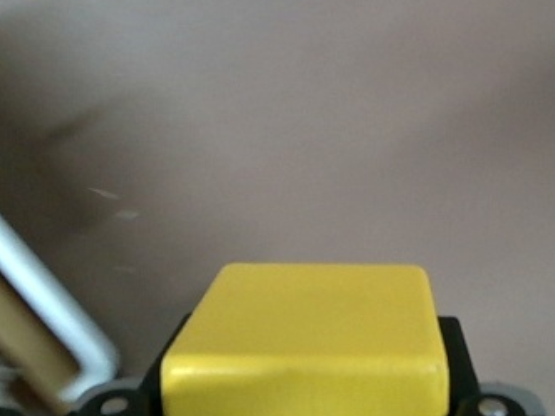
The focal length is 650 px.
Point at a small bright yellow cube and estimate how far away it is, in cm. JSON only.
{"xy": [306, 374], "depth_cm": 11.8}
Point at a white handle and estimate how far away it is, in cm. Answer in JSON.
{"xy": [7, 252], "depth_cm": 34.2}
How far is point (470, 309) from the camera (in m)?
0.54
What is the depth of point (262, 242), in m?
0.52
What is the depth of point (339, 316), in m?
0.14
